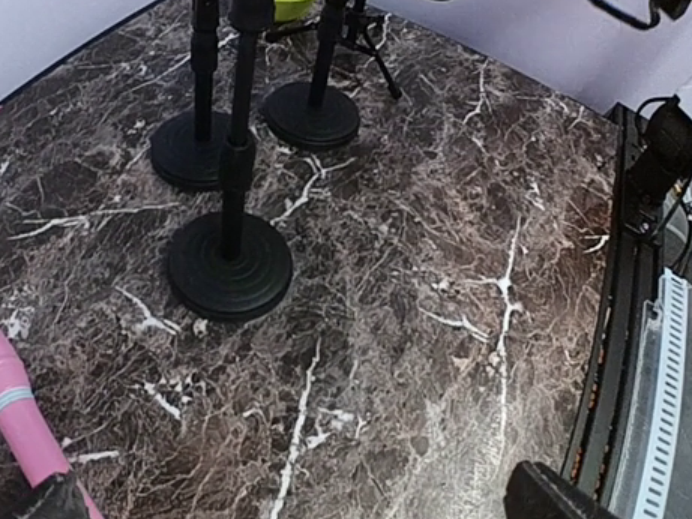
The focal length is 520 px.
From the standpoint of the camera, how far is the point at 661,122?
1.761 feet

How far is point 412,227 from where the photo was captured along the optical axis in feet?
1.687

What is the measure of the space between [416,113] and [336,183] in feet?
0.567

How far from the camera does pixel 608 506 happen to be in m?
0.382

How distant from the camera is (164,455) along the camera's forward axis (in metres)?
0.342

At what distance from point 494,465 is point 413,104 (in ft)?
1.440

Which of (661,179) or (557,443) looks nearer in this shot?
(557,443)

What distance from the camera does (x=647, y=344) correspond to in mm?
489

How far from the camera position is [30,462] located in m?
0.284

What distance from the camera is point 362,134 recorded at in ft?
1.901

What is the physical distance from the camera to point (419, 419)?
0.401 meters

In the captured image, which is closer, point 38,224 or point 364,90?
point 38,224

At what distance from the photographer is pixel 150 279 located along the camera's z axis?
42.0cm

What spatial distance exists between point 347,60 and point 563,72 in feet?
1.281

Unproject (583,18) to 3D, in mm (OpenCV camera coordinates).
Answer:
(388, -373, 703)

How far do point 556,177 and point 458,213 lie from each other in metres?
0.173

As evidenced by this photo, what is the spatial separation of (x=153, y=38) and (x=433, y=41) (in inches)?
16.38

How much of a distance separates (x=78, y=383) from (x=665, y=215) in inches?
27.91

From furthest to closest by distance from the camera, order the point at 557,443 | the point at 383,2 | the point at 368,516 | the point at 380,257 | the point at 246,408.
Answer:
the point at 383,2
the point at 380,257
the point at 557,443
the point at 246,408
the point at 368,516

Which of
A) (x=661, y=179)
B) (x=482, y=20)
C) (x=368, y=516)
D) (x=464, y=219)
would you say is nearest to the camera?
(x=368, y=516)

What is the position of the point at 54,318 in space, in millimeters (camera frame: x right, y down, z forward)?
(-240, 52, 379)

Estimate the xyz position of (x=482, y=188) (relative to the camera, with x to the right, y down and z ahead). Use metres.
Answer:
(0.155, -0.079, 0.568)
